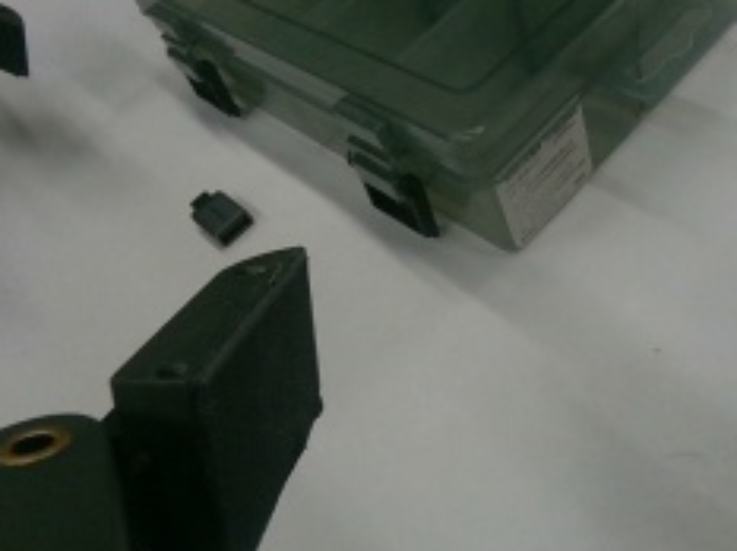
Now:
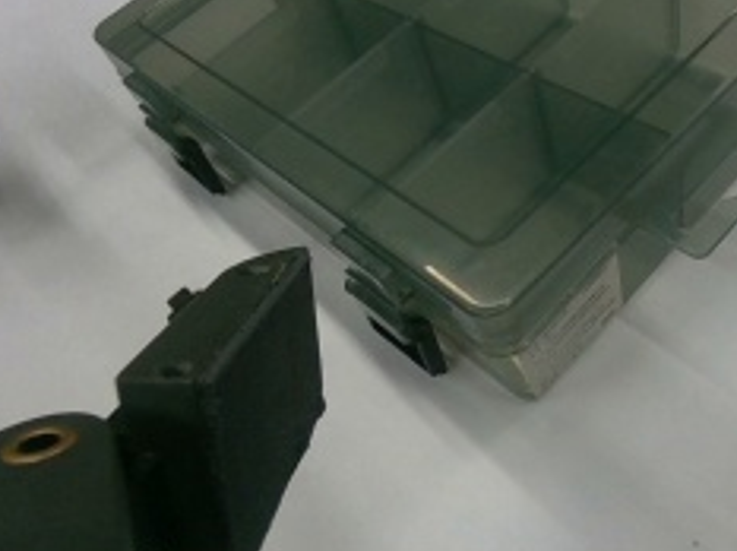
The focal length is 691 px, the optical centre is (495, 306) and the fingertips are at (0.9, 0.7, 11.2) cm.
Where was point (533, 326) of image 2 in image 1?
[508, 162]
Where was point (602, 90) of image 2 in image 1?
out of view
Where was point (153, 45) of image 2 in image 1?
out of view
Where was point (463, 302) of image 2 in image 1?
[443, 133]
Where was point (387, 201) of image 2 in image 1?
[383, 70]
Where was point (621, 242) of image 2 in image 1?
[583, 95]
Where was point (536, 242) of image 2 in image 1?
[507, 83]
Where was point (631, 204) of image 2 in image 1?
[589, 60]
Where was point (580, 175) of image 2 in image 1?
[544, 34]
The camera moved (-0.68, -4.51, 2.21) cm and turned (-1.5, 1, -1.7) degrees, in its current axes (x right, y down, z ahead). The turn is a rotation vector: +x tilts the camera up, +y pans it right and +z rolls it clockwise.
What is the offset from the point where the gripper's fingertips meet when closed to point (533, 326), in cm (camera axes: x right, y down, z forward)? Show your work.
Same point in image 1: (508, 162)
Lens distortion: small
Corrected for the turn = (508, 162) rotated by (1.5, -1, 1.7) degrees = (501, 143)
Parallax in y = 143 - 326 = -183 px
Pixels from centre = 143 - 306 = -163 px
Depth = (focal length * move down - pixels from centre * move ahead) / parallax = (691 * (-4.51) - (-163) * 2.21) / (-183) = (-3116.41 - (-360.23)) / (-183) = -2756.18 / (-183) = 15.1 cm
Right of the camera = (x - centre x) * depth / focal length = (533 - 495) * 15.1 / 691 = 0.8 cm
Down from the camera = (y - centre y) * depth / focal length = (326 - 306) * 15.1 / 691 = 0.4 cm
Offset = (right, down, depth) - fingertips = (0.8, 0.4, 15.1) - (0.9, 0.7, 11.2) = (-0.1, -0.3, 3.9) cm
Between the fingers? no
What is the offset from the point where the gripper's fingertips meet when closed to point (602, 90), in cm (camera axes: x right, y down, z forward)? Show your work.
Same point in image 1: out of view, so can't triangulate
Depth by eye: about 17.6 cm
Right of the camera = (x - centre x) * depth / focal length = (602 - 495) * 17.6 / 691 = 2.7 cm
Down from the camera = (y - centre y) * depth / focal length = (90 - 306) * 17.6 / 691 = -5.5 cm
Offset = (right, down, depth) - fingertips = (2.7, -5.5, 17.6) - (0.9, 0.7, 11.2) = (1.8, -6.2, 6.4) cm
Between the fingers? no
